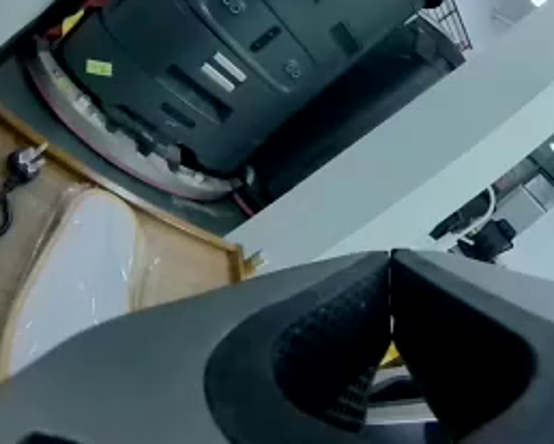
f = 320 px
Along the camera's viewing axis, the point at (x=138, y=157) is 861 millimeters out.
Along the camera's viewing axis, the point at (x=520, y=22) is 568 millimeters out.
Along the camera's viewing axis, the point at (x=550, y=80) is 496 millimeters out.
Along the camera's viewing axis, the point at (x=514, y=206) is 4600 millimeters out.
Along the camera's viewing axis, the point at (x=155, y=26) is 641 millimeters out.
